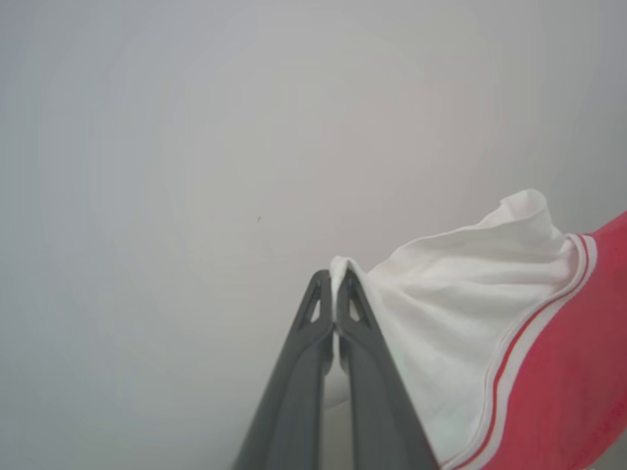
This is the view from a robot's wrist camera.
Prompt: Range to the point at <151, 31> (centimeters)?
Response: roughly 28.7 cm

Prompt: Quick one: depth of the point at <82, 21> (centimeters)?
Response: roughly 27.4 cm

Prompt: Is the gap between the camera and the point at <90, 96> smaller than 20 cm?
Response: no

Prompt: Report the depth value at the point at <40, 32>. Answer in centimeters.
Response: roughly 27.1 cm

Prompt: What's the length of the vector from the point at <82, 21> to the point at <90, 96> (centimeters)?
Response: roughly 6.1 cm

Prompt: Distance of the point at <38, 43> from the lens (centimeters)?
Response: roughly 27.3 cm

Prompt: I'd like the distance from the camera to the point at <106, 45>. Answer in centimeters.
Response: roughly 28.3 cm

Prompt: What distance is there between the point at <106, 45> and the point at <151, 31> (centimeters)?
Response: roughly 3.9 cm

